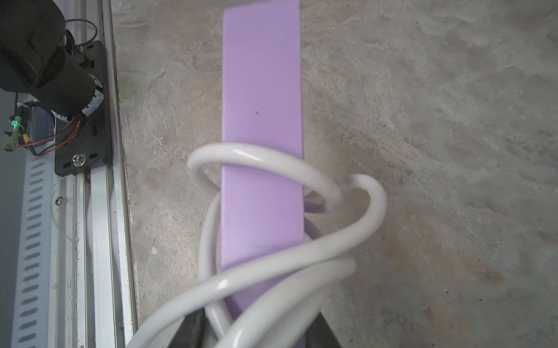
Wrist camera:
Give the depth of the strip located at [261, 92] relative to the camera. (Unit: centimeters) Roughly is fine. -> About 8 cm
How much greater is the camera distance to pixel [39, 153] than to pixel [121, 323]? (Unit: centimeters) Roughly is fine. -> About 6 cm
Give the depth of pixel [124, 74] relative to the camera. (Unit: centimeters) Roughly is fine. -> About 35 cm
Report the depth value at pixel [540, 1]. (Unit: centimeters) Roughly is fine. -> About 35 cm
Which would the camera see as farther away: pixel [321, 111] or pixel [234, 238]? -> Pixel [321, 111]
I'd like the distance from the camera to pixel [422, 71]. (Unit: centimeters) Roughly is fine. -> About 32 cm
